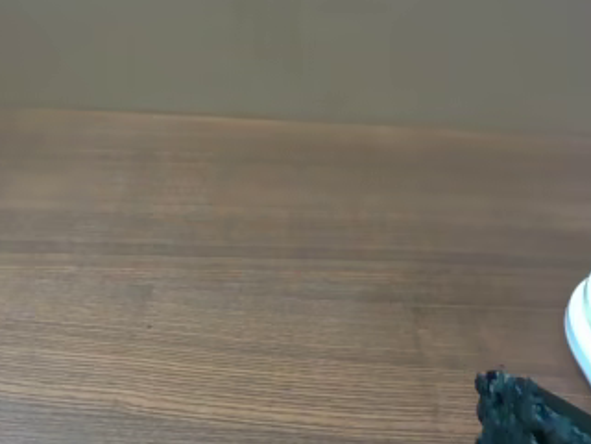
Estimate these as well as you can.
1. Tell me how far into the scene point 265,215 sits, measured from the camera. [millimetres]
460 mm.
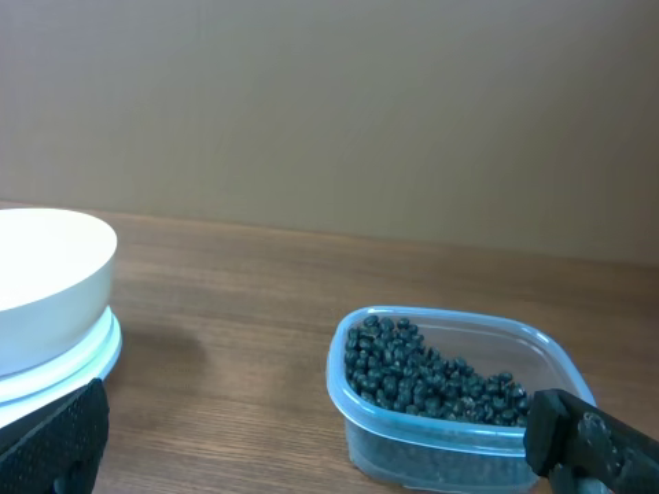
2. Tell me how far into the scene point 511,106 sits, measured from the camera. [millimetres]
549 mm.
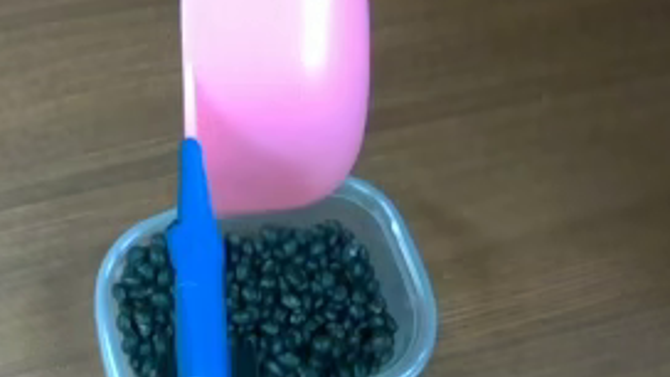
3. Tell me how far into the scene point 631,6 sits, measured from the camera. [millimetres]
575 mm.
